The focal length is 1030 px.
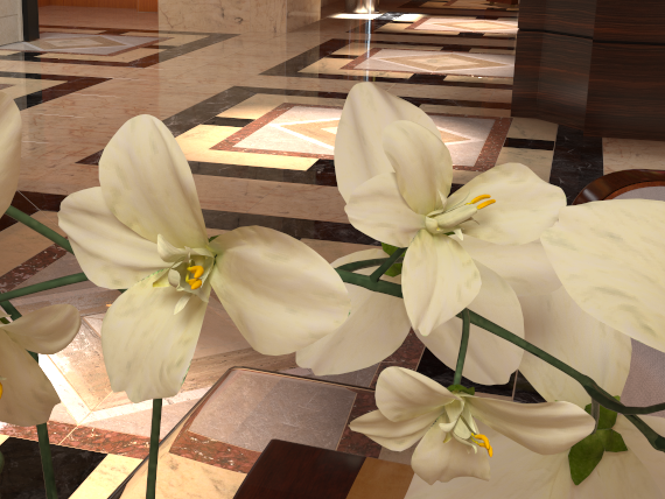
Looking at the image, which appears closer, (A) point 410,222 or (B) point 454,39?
(A) point 410,222

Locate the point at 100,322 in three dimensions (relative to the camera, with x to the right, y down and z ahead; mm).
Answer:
(-649, 205, 2867)

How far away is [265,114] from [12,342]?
552 centimetres

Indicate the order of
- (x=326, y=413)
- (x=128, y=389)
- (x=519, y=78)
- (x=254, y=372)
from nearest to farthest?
(x=128, y=389)
(x=326, y=413)
(x=254, y=372)
(x=519, y=78)

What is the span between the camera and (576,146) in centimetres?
524

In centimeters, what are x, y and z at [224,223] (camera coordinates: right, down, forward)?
(-40, -10, 381)

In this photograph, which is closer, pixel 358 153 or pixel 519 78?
pixel 358 153

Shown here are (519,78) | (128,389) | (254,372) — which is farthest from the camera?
(519,78)

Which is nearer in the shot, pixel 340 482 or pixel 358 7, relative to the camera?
pixel 340 482

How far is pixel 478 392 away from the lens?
2.56 meters

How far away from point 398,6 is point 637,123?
24.8ft

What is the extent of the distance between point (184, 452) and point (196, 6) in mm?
9001

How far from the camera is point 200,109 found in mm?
5934

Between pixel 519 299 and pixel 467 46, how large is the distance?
342 inches

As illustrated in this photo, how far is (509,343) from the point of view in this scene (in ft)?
1.61

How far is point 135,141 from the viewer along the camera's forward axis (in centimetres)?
31

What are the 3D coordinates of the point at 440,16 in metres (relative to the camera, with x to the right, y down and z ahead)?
(1.18, -2.56, 11.41)

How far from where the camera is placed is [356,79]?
23.3 ft

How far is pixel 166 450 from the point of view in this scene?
1243 millimetres

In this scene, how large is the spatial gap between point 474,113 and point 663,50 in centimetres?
113

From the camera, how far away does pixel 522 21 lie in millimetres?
5768

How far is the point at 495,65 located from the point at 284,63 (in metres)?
1.59

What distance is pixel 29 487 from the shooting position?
2049 mm
